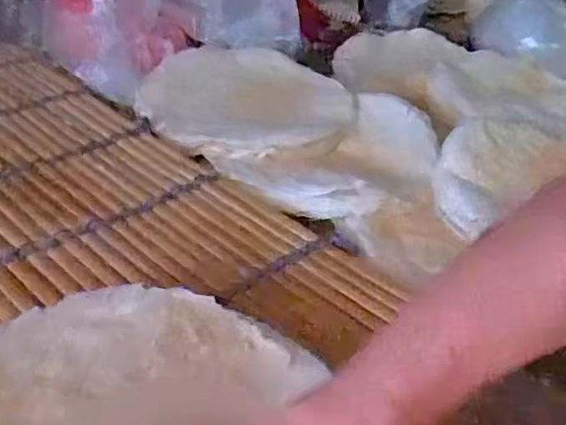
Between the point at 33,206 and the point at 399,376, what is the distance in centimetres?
60.1

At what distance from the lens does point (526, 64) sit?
139.0 cm

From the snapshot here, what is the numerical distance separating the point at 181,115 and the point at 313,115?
229mm

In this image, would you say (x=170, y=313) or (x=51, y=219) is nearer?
(x=170, y=313)

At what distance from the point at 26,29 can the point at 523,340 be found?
3.810 ft

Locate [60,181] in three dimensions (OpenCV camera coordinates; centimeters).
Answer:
(-30.3, -4.3, 83.6)

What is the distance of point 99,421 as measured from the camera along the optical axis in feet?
1.638

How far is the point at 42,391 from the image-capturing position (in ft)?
1.689

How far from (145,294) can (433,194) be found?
475 millimetres

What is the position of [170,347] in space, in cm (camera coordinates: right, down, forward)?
(-10.2, 12.2, 57.3)

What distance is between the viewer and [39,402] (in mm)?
504

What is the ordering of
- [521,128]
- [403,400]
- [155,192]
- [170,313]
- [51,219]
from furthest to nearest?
1. [521,128]
2. [155,192]
3. [51,219]
4. [170,313]
5. [403,400]

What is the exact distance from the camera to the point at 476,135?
1016 mm

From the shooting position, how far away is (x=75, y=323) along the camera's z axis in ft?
1.927

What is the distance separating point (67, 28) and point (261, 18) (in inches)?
15.22

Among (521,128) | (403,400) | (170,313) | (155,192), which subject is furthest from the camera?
(521,128)

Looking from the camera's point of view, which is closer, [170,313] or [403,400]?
[403,400]

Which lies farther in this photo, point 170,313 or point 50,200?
point 50,200

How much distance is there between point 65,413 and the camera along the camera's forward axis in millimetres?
498

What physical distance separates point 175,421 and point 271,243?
310 millimetres

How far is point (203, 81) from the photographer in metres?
1.116

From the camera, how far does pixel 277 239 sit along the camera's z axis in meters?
0.792

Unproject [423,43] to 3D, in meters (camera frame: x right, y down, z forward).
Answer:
(0.340, -0.411, 1.483)
